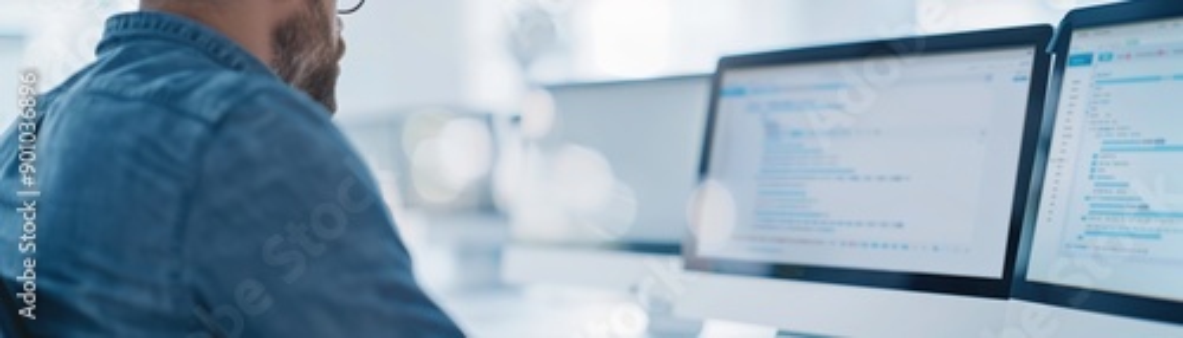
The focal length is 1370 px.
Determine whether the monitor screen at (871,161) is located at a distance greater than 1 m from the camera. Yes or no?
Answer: yes
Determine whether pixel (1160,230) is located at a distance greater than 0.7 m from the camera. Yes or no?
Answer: yes
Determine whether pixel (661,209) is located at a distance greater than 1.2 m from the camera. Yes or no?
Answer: yes
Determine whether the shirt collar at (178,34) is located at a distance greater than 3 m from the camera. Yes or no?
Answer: no
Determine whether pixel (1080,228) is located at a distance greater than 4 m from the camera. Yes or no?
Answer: no
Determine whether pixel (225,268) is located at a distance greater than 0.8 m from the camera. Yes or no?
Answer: yes
